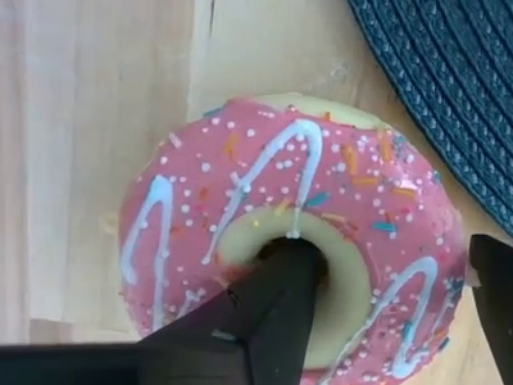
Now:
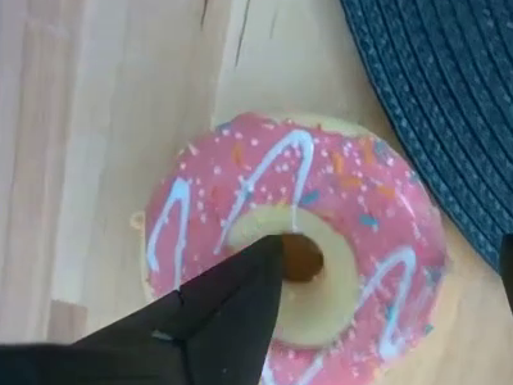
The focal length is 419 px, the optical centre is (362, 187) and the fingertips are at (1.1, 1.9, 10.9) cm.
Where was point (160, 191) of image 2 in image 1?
[137, 191]
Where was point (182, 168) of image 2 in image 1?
[163, 164]
